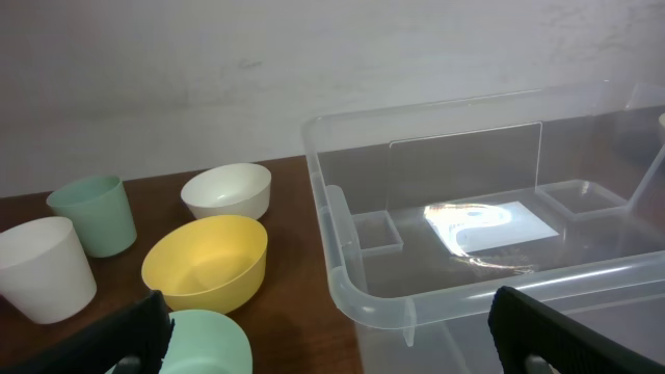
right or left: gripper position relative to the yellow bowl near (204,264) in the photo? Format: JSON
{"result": "right"}

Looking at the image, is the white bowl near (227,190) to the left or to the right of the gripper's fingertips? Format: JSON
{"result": "left"}

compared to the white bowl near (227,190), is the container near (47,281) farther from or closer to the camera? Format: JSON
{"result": "closer"}

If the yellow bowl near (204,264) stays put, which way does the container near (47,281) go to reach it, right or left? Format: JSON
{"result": "right"}

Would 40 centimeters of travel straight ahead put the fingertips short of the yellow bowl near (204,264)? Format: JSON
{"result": false}

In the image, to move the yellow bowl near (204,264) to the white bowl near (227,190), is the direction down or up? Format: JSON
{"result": "up"}

